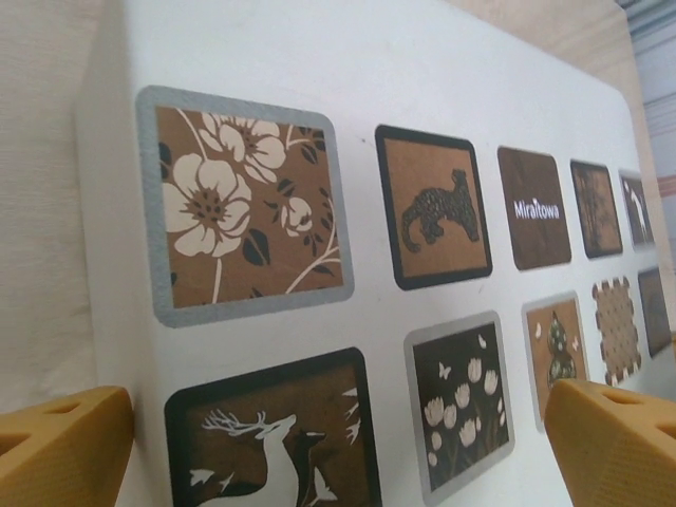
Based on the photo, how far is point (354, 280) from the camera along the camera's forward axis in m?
0.10

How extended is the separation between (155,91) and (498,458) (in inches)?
5.43

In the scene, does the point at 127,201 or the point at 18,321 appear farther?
the point at 18,321

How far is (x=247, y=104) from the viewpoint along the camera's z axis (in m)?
0.09

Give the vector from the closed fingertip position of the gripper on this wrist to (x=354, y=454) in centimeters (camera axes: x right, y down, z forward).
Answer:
(0.4, 1.4, 0.4)

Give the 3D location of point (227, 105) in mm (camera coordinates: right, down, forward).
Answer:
(-23, -32, 90)

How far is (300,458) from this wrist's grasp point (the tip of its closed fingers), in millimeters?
15

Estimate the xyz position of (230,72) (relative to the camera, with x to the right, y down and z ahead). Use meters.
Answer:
(-0.022, -0.038, 0.087)

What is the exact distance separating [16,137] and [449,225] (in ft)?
0.44

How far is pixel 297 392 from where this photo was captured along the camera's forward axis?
3.61 inches

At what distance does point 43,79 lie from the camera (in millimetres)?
129

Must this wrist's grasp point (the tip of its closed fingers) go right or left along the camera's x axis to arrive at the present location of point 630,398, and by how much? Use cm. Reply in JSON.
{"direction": "right", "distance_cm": 5.7}

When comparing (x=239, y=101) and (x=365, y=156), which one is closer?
(x=239, y=101)

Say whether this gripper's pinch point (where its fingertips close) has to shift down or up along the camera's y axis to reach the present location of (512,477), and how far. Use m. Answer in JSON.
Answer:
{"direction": "down", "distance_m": 0.038}

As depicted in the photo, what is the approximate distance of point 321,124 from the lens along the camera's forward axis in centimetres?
10.5

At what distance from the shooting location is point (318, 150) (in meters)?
0.10

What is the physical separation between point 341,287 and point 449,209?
4.8 centimetres

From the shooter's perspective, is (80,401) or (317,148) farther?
(317,148)

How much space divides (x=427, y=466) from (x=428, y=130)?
3.82 inches

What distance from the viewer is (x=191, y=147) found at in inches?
3.37

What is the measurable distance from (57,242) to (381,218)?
99 mm

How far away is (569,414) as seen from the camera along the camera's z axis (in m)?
0.09

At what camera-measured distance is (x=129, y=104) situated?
8.0cm

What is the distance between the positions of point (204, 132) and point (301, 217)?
1.12 inches

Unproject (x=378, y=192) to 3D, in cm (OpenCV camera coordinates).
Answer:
(1.2, -1.6, 11.3)
